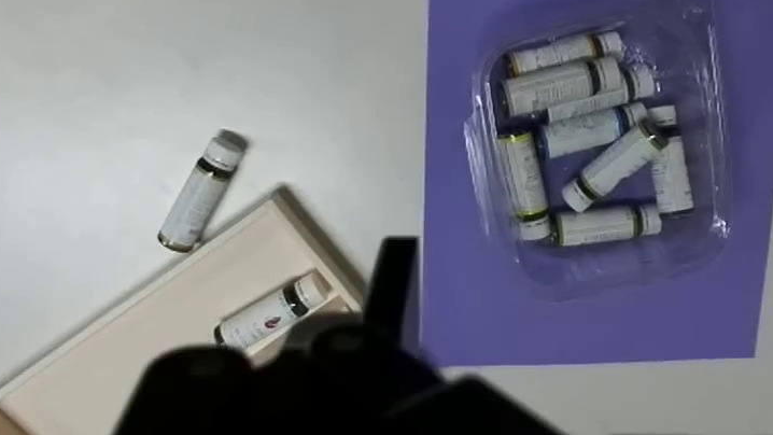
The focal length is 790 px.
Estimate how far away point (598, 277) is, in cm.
58.7
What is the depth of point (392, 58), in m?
0.53
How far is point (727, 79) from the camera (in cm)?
56.5
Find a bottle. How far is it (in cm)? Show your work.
Position in the image: (208, 181)
Opposite edges: (172, 249), (233, 132)
Apparent span = sqrt((233 - 172)^2 + (249 - 132)^2) = 132 px
Physical span: about 8.9 cm
Distance from the camera = focal length * physical span / apparent span = 790 * 8.9 / 132 = 53.3 cm
